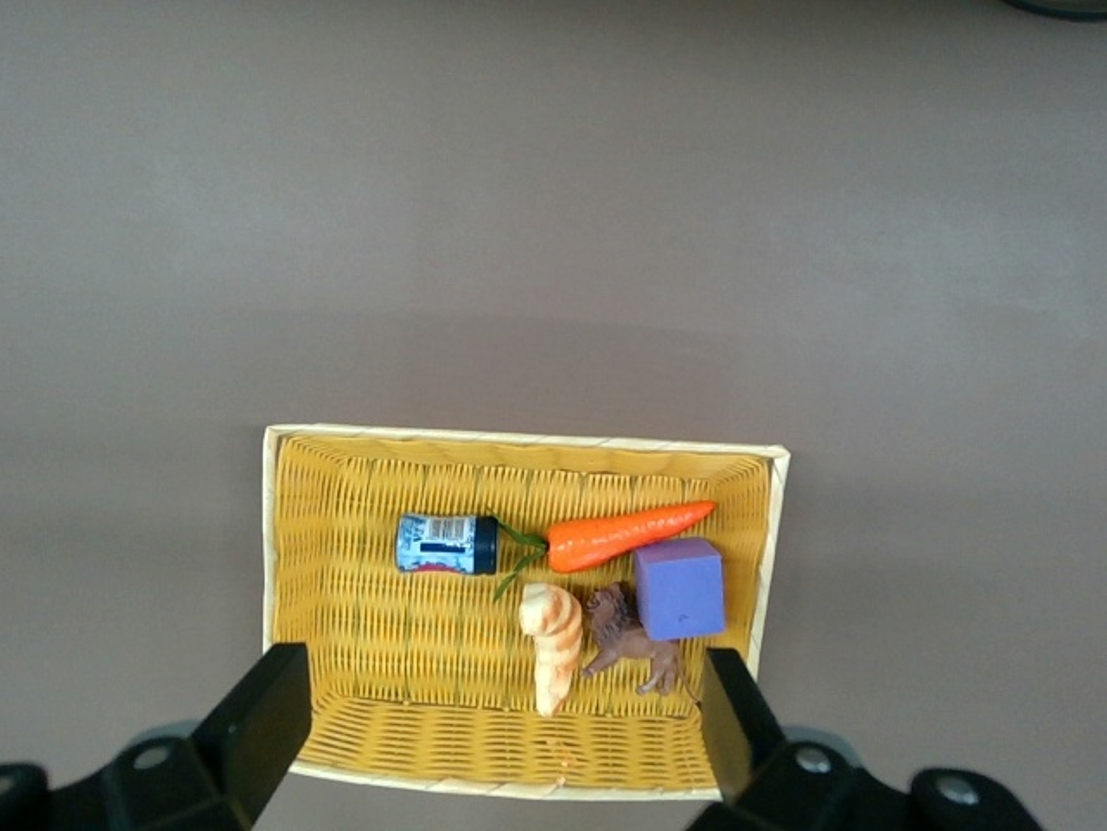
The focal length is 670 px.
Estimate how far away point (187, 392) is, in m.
0.546
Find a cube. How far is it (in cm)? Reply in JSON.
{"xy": [678, 572], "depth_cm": 51.2}
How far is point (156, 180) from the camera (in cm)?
52.5
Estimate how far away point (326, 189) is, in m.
0.528
